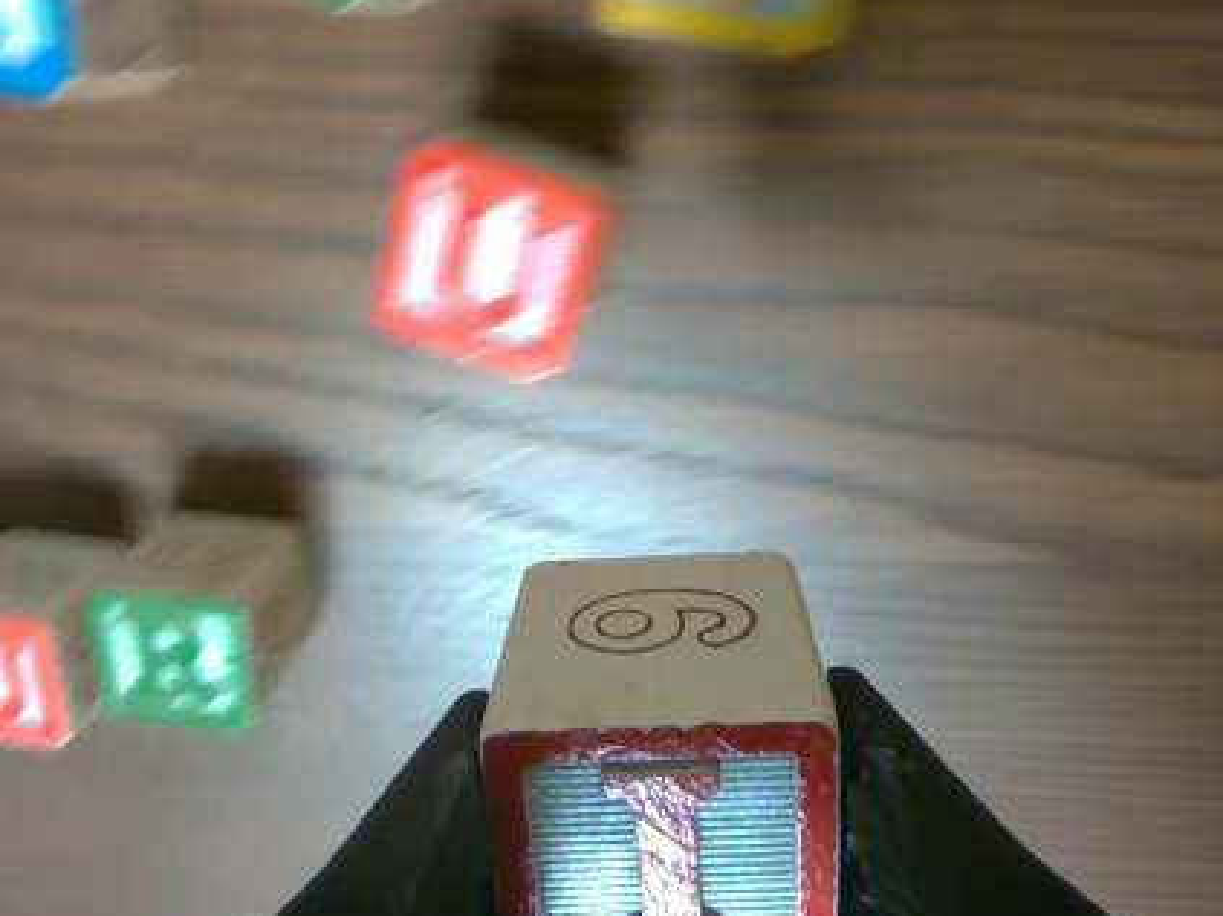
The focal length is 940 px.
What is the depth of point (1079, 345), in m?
0.170
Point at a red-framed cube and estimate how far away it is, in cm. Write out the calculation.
Pixel: (504, 203)
Opposite edges: (391, 220), (595, 284)
Span in the image = √((595 - 391)² + (284 - 220)²) = 214 px
True span ≈ 3.2 cm
Depth = focal length · true span / span in the image = 940 · 3.2 / 214 = 14.1 cm
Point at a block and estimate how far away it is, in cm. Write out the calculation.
Pixel: (657, 729)
Opposite edges: (484, 745), (837, 745)
Span in the image = 837 - 484 = 353 px
True span ≈ 3.0 cm
Depth = focal length · true span / span in the image = 940 · 3.0 / 353 = 8.0 cm
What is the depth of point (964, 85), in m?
0.155
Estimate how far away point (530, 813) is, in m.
0.081
